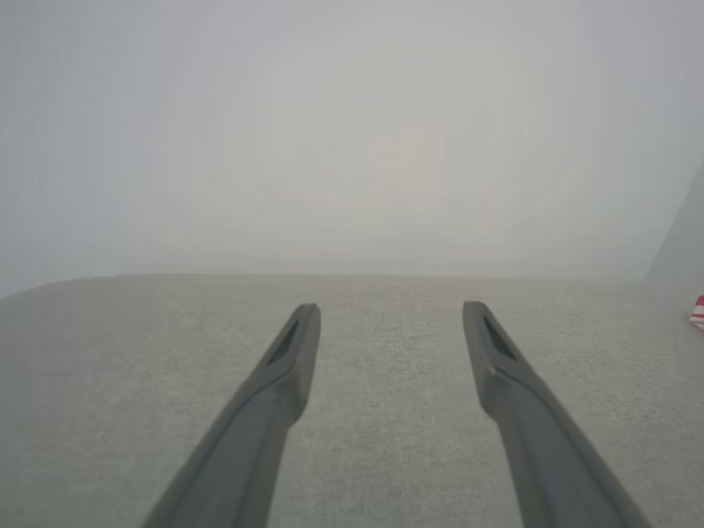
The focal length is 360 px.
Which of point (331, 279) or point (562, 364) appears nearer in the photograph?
point (562, 364)

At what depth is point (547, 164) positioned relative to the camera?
0.538 metres

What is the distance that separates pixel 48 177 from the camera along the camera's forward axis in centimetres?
52.5

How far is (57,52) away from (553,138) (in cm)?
66.0

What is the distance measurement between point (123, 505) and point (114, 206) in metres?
0.465

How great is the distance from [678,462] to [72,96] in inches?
27.27

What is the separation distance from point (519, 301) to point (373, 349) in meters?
0.168

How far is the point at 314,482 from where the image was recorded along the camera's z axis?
20.2cm

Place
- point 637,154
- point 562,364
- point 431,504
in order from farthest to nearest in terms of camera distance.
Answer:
point 637,154 → point 562,364 → point 431,504

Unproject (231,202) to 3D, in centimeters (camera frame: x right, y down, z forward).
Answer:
(-17.5, -9.1, 54.9)

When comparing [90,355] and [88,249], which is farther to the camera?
[88,249]

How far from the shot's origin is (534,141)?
1.700ft

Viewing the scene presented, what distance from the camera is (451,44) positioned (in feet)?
1.434

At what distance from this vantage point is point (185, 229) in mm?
569

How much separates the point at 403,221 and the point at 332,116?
0.191 m

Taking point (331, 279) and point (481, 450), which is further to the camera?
point (331, 279)

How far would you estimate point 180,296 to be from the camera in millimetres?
380

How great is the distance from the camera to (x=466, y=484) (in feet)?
0.642

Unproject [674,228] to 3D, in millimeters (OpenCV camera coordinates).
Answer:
(614, -67, 609)

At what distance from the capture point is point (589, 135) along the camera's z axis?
516mm

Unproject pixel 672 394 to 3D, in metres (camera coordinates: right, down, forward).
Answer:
(0.238, 0.099, 0.240)

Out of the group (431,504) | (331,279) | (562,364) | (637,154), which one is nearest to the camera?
(431,504)

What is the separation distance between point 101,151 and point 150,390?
392mm
